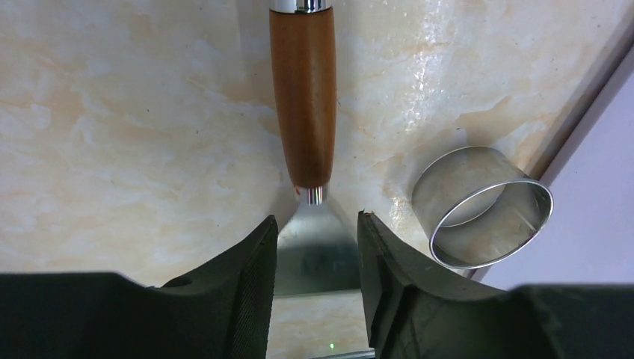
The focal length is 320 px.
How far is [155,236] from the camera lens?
19.3 cm

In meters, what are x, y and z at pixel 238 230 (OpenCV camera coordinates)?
(-0.052, 0.032, 0.200)

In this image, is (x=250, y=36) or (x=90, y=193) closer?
(x=250, y=36)

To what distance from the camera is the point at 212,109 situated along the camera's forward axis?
153mm

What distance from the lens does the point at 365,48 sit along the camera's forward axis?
5.76 inches

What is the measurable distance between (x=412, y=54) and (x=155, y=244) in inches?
7.12

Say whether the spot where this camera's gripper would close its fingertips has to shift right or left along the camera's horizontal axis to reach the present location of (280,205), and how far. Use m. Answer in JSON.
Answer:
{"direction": "left", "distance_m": 0.025}

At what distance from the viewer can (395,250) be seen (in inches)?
4.12

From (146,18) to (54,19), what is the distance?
0.110 feet

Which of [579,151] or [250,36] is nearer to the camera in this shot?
[250,36]

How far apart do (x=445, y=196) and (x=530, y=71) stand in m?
0.077

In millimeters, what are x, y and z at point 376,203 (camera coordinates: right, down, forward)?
(34, 15, 203)

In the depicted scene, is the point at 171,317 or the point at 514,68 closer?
the point at 171,317

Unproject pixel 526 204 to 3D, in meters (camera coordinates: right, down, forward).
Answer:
(0.122, 0.015, 0.192)

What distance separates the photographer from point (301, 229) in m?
0.201

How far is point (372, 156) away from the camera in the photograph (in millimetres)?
182

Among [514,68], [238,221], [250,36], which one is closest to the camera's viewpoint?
[250,36]

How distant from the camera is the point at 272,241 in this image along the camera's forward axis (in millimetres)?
124

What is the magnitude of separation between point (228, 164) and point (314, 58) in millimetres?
75

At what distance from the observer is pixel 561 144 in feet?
0.650

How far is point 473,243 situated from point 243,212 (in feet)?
0.476

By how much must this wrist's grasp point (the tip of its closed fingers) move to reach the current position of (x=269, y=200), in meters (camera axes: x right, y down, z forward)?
(-0.031, -0.007, 0.040)

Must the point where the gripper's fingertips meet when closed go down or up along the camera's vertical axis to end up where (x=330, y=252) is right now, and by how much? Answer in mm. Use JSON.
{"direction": "down", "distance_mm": 29}

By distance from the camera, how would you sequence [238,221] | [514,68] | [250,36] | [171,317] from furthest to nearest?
1. [238,221]
2. [514,68]
3. [250,36]
4. [171,317]

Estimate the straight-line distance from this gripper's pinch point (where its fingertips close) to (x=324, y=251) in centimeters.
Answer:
6.9

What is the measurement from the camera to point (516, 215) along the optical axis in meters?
0.198

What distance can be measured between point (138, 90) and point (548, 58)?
0.199 metres
